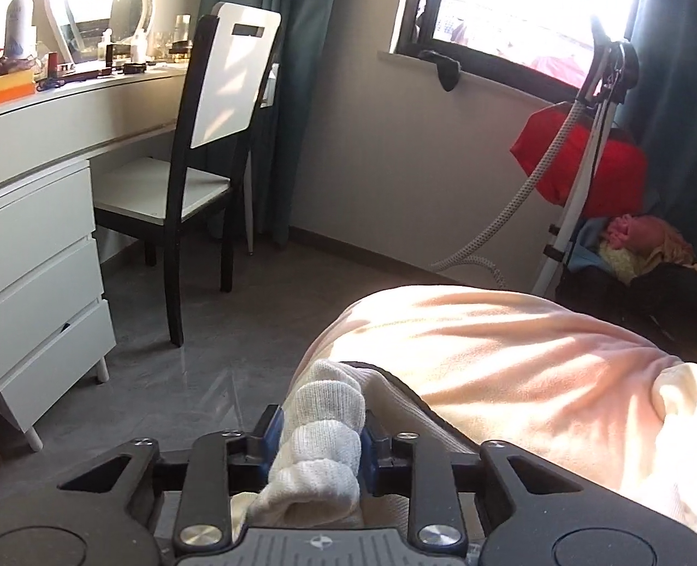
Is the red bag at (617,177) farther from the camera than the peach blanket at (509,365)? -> Yep.
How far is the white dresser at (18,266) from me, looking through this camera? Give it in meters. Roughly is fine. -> Roughly 0.58 meters.
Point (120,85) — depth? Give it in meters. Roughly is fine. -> Roughly 0.68 meters.
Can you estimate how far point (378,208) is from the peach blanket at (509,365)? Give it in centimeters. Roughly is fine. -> Roughly 133 centimeters.
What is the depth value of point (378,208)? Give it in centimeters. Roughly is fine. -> Roughly 161 centimeters.
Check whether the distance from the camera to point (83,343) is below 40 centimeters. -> Nope.
